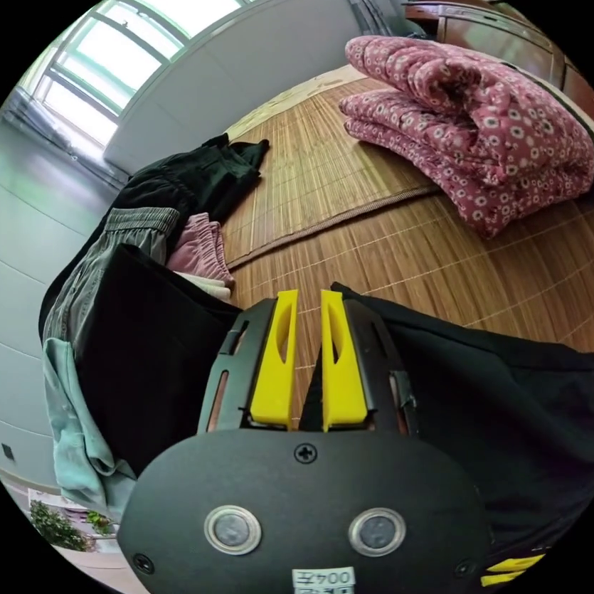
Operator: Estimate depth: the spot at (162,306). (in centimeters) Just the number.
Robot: 23.6
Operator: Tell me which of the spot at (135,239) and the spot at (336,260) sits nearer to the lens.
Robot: spot at (336,260)
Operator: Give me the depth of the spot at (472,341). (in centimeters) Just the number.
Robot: 14.0
